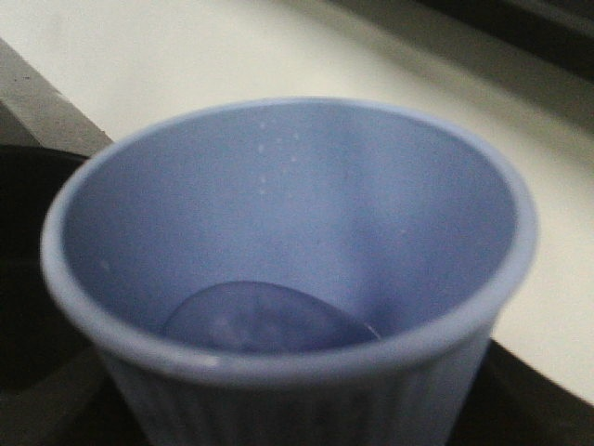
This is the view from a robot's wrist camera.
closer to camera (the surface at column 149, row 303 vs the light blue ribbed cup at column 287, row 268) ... The surface at column 149, row 303.
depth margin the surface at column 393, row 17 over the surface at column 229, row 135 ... 25.3 cm.
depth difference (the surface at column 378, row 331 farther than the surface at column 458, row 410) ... 2.6 cm.
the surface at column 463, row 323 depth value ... 8.2 cm.
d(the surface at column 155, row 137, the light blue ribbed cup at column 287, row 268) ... 5.6 cm.
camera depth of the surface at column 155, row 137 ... 11.0 cm.
